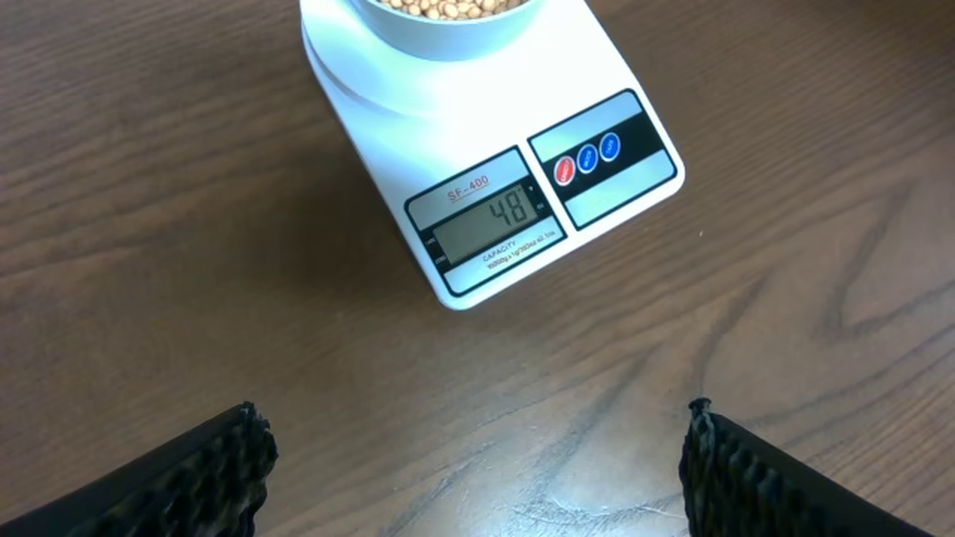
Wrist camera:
the bowl located at <433, 39> alignment move from the gripper axis - 0.020 meters to the left, 0.070 meters up
the scale located at <512, 142> vertical offset from gripper line, tool frame - 0.020 meters up
the scale located at <512, 142> lateral side relative to the gripper - right
required lateral move for the display located at <505, 214> - right
